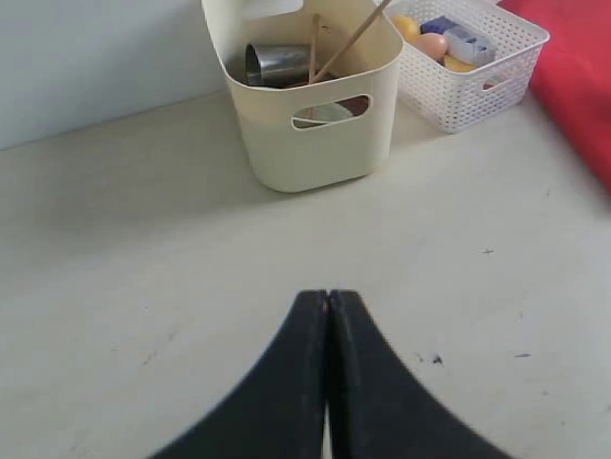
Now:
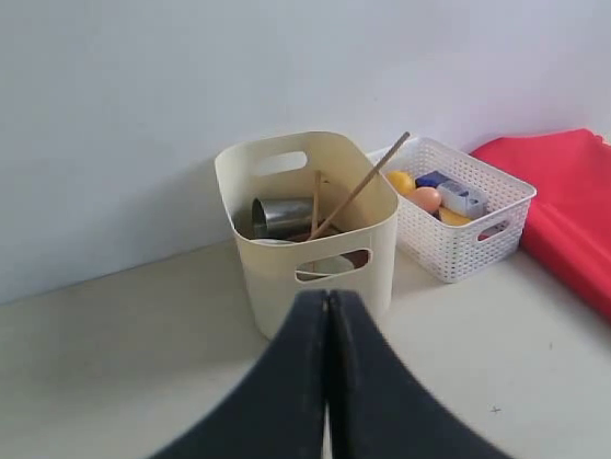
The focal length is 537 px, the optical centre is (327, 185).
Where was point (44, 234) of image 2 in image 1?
[28, 80]
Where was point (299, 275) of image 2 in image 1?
[296, 122]
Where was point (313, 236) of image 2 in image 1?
[311, 83]
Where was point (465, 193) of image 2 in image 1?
[473, 40]
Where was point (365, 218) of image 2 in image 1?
[365, 63]
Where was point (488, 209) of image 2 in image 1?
[496, 57]
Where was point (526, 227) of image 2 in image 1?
[534, 75]
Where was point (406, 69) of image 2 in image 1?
out of view
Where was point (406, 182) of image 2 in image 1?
[411, 28]
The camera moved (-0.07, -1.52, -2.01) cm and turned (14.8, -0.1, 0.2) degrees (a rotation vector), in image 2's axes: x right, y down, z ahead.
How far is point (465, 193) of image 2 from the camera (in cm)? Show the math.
Same point in image 1: (473, 40)
Lens distortion: small
Corrected for the turn = (473, 40) rotated by (-14.8, 0.1, -0.2) degrees = (469, 182)
Disparity in y = 182 - 193 = -11 px
Pixels from centre = 182 - 185 = -3 px
Depth = (focal length * move down - pixels from centre * move ahead) / disparity = (537 * (-1.52) - (-3) * (-2.01)) / (-11) = (-816.24 - 6.03) / (-11) = -822.27 / (-11) = 74.8 cm
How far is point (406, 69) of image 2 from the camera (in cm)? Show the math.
Same point in image 1: out of view, so can't triangulate
Estimated depth: about 75.7 cm
